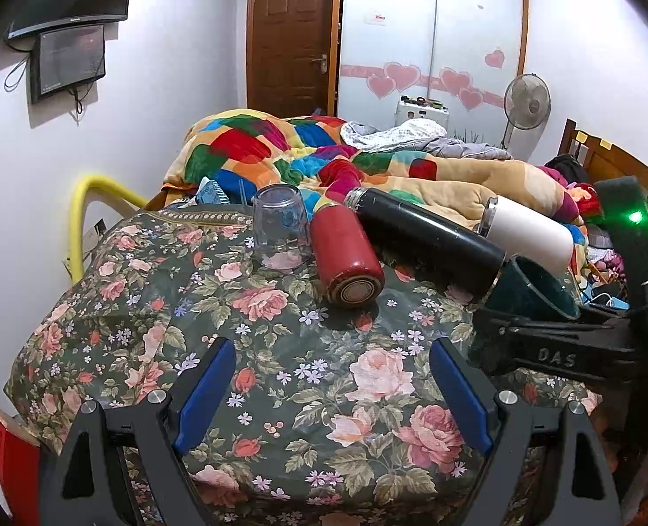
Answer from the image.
Input: What's the straight distance from pixel 408,414 over to the white flask at 528,230 in mm? A rough figure will do.
Output: 260 mm
Input: Distance of pixel 491,334 from the lens in mm? A rough figure will do.
Output: 154 mm
Input: Let me know the depth of the black flask. Give it in mm. A rough figure will do.
Output: 280 mm
Input: Locate a red flask with one point.
Output: 345,253
Input: Estimate the distance between the camera and the floral tablecloth at 314,380. Give it in mm. A rough figure will do.
Output: 213 mm
